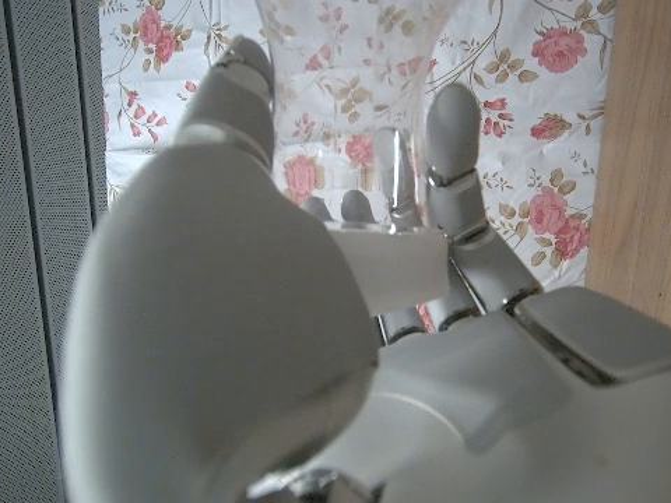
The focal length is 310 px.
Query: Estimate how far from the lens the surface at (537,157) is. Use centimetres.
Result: 42.0 cm.
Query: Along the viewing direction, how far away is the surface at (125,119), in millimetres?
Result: Close to 635 mm.
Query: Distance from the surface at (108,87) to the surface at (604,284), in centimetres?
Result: Looks like 88.2 cm.
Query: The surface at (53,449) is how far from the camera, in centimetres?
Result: 120.9 cm, roughly.
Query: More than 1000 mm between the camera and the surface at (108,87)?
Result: No.
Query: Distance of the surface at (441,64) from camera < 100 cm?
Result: Yes.
